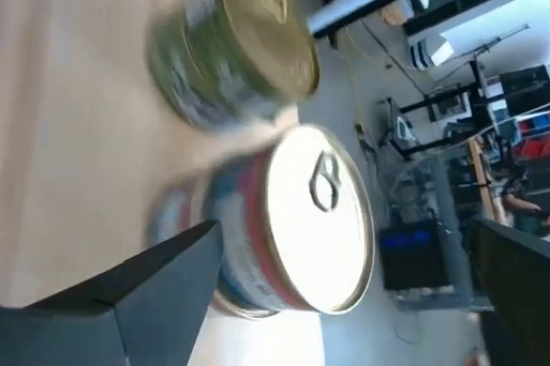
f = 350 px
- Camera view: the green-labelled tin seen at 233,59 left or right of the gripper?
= left
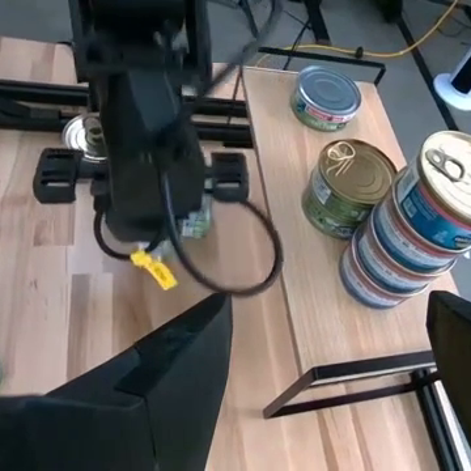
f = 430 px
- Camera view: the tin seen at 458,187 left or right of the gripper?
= right
